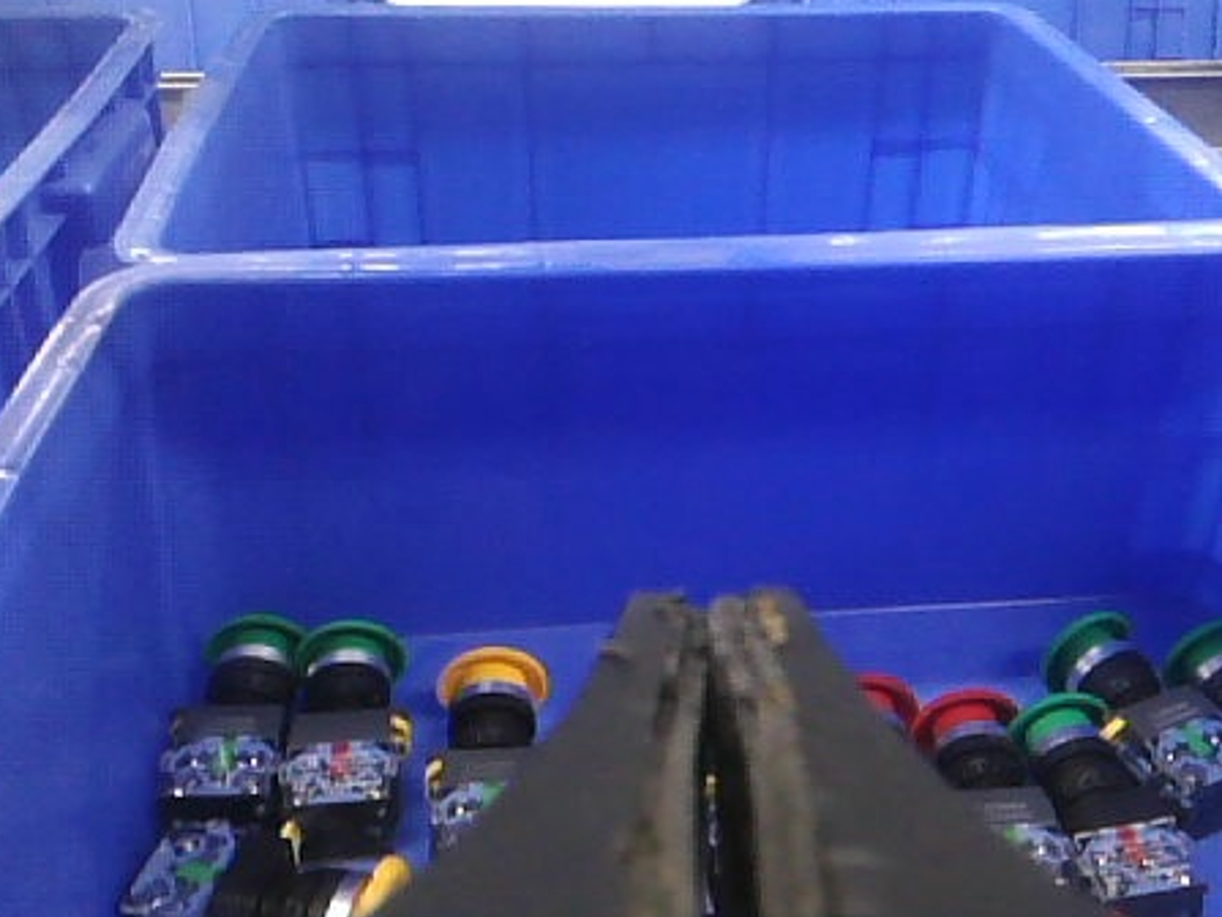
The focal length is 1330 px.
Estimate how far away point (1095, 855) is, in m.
0.411
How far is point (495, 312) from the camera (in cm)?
44.9
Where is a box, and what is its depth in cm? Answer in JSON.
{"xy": [364, 129], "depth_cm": 73.4}
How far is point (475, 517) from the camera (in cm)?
48.7
